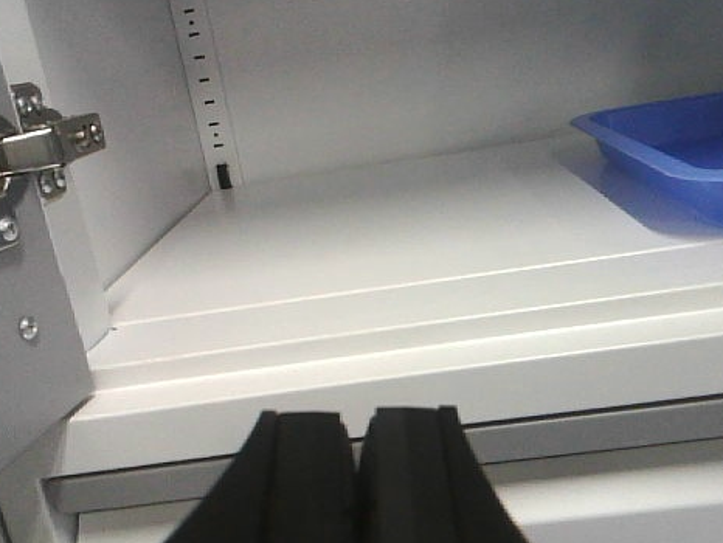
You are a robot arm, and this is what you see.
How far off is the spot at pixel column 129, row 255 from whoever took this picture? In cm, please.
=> 47.5
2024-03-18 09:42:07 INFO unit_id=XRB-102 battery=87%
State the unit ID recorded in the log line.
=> The unit ID in the log line is XRB-102.
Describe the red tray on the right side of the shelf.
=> The tray on the right is blue, not red, and it is only partly in view.
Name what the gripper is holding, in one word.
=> Nothing
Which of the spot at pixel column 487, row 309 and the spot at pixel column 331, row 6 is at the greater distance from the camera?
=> spot at pixel column 331, row 6
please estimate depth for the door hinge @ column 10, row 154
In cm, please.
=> 26.4
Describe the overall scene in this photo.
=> The view looks into a white cabinet with a mostly bare shelf and a blue plastic tray at the right edge. A metal hinge is mounted on the left side, and a strip with slots runs up the back corner. Two dark gripper fingers reach in from the bottom of the photo.
